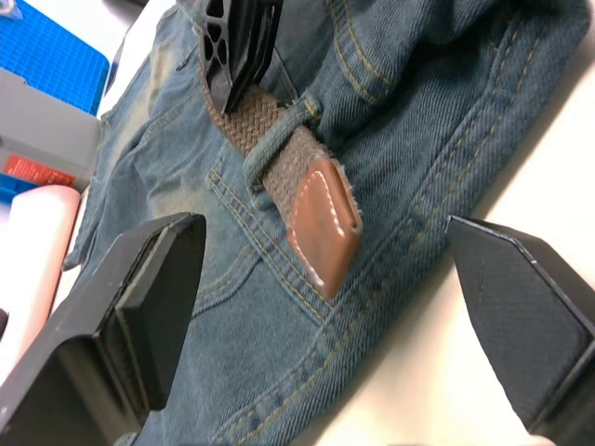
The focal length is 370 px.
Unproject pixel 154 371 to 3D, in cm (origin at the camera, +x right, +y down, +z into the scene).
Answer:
(-2.5, 2.6, 6.5)

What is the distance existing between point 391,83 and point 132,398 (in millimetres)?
112

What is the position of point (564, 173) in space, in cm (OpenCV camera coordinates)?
(6.8, -1.2, 9.0)

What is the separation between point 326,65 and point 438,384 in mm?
117

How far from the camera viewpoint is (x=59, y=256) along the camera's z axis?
0.478 meters

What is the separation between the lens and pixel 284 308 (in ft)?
0.462

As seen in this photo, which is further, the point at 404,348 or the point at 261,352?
the point at 261,352

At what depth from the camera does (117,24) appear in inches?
33.22

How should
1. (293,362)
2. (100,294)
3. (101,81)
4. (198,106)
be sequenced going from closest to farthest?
(100,294), (293,362), (198,106), (101,81)

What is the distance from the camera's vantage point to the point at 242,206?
0.607 feet

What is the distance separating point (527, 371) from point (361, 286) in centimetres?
5.7

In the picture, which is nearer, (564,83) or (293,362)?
(564,83)

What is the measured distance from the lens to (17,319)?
43.2 cm

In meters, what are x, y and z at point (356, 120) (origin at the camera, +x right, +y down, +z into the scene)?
(0.022, -0.037, 0.133)

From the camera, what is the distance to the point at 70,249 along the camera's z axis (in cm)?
47.9

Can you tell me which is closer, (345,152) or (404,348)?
(404,348)

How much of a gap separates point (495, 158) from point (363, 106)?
4.7 cm

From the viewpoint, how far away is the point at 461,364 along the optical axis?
9.4 centimetres

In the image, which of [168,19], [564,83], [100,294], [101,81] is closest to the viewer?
[100,294]

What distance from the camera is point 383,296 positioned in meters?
0.113

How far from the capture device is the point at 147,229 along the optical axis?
0.077 metres

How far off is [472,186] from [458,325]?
0.127 ft

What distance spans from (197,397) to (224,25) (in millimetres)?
158
